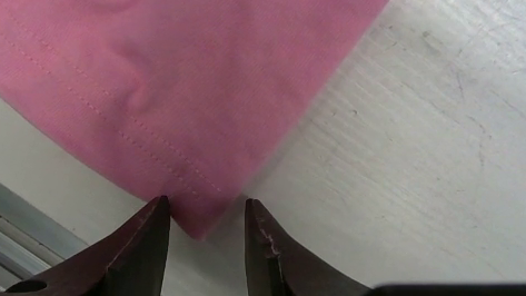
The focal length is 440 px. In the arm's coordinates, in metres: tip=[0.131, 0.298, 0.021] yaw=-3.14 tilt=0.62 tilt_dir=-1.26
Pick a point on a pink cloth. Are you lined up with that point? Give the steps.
Pink cloth: pixel (162, 28)
Where the gripper would land if lowered straight down: (206, 209)
Gap right in the image ≈ -0.012 m
Gap up in the image ≈ 0.060 m
Image right, in the arm's axes = (cos(yaw), sin(yaw)) = (cos(-3.14), sin(-3.14)) = (-1.000, -0.002)
Image up, in the arm's axes = (-sin(yaw), cos(yaw)) = (0.002, -1.000)
Move = gap right × image right + gap up × image up = -0.012 × (-1.000, -0.002) + 0.060 × (0.002, -1.000) = (0.012, -0.060) m
New position = tip + move = (0.131, 0.298) + (0.012, -0.060) = (0.143, 0.238) m
Length of the move = √(0.012² + (-0.060)²) = 0.061 m
Lined up (within 0.02 m)? 0.061 ≥ 0.02, so no
